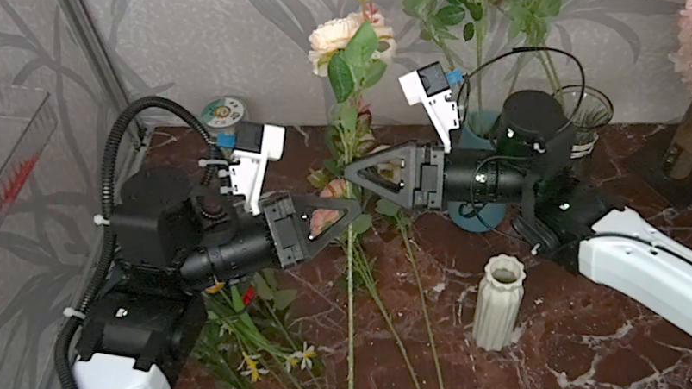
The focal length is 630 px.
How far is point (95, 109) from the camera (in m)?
1.150
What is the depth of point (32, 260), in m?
0.939
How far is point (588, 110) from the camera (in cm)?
100.3
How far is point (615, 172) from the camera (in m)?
1.170
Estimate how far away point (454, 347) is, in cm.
94.7
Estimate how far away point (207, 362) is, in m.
0.907
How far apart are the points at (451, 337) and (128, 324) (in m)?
0.546
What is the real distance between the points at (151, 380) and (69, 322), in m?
0.099
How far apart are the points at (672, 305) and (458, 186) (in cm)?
22.7
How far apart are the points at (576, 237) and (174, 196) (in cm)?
35.2
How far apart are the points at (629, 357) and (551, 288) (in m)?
0.152
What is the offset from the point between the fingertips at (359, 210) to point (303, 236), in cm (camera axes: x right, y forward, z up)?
-5.2, -3.3, -2.4
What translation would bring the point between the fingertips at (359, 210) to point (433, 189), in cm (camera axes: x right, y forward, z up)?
7.5, -2.8, 2.2
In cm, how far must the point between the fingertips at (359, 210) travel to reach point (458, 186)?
10.4
